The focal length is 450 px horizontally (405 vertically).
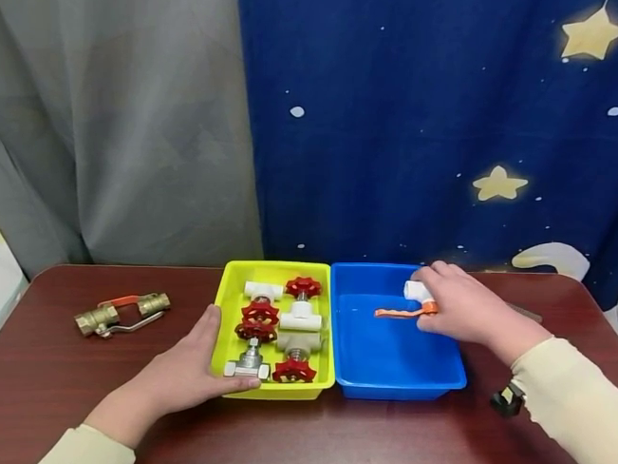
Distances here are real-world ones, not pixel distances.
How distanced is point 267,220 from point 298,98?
0.765 ft

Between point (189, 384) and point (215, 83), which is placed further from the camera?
point (215, 83)

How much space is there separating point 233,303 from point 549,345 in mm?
466

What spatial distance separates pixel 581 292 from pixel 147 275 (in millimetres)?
774

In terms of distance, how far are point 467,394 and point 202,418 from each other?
37.0cm

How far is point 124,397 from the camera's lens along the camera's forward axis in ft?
1.596

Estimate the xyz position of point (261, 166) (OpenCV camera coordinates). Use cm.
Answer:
(-7.0, -10.8, 67.5)

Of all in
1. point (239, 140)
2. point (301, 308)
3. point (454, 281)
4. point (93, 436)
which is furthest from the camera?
point (301, 308)

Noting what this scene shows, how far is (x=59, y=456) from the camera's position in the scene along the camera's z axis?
0.432m

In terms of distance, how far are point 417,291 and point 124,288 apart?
0.489 meters

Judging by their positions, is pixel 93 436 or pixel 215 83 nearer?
pixel 93 436

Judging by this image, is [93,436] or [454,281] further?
[454,281]

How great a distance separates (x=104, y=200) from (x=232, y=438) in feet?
1.548

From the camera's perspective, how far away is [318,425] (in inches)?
23.13

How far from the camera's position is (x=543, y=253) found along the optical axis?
31.50 inches

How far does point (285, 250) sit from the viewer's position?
79.1 cm

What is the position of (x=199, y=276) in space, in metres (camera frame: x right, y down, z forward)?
(-0.194, 0.088, 0.796)

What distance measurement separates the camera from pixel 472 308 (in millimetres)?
529

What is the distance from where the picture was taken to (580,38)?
1.794 ft

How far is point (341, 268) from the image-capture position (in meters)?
0.748

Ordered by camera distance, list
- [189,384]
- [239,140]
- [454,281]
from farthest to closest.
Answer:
1. [239,140]
2. [454,281]
3. [189,384]

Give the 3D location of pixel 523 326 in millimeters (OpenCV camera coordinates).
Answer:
(246, 120, 504)

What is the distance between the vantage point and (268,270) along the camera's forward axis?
731mm
